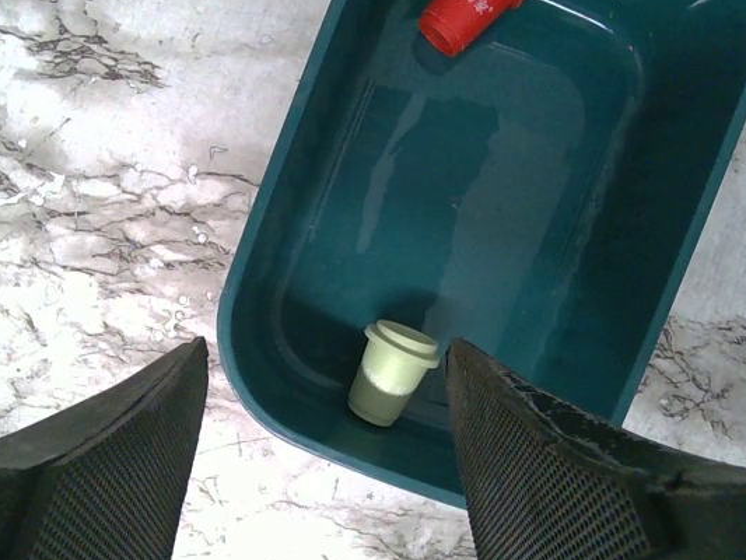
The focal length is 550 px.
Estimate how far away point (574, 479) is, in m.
0.070
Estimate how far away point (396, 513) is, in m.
0.281
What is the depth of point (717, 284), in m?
0.278
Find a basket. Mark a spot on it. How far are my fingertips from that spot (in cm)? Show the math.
Where the fingertips would meet: at (313, 356), depth ≈ 14.9 cm
Basket: at (303, 219), depth ≈ 26.6 cm
Ahead = object depth - fingertip depth = 26.6 - 14.9 = 11.7 cm
Right of the fingertips ≈ -1.0 cm
Down from the fingertips ≈ -5.2 cm
Straight-line distance = sqrt(ahead^2 + right^2 + down^2) = sqrt(11.7^2 + (-1.0)^2 + (-5.2)^2) = 12.8 cm
